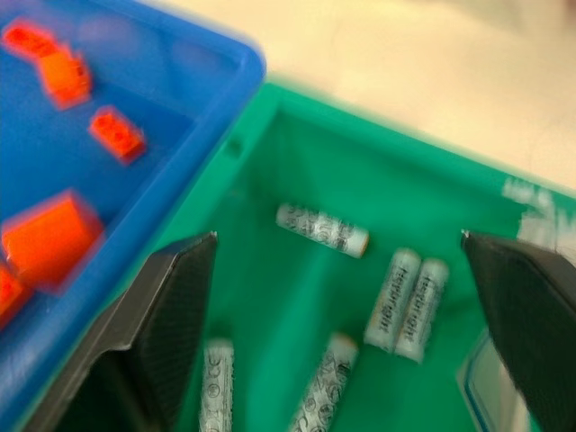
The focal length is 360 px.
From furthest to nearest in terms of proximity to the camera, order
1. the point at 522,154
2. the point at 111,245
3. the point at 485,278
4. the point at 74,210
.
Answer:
the point at 522,154 > the point at 74,210 > the point at 111,245 > the point at 485,278

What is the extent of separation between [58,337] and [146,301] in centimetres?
6.3

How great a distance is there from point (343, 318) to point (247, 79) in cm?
12.2

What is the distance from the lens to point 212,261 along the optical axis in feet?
0.31

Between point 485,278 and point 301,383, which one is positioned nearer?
point 485,278

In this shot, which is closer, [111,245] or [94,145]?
[111,245]

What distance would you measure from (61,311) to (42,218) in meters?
0.07

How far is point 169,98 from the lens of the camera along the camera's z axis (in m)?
0.21

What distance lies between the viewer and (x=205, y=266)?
0.290 ft

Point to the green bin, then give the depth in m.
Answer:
[297, 145], 0.157 m

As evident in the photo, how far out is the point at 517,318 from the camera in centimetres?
7.4

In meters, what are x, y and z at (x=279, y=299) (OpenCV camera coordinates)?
(-0.002, 0.042, 0.177)

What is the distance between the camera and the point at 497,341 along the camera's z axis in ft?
0.27

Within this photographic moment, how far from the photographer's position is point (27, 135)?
0.20 m

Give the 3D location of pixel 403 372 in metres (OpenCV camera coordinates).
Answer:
(0.056, 0.073, 0.165)

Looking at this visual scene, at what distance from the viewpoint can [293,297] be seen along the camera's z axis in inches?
7.01

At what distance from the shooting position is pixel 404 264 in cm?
17.7

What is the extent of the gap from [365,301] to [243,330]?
63 mm
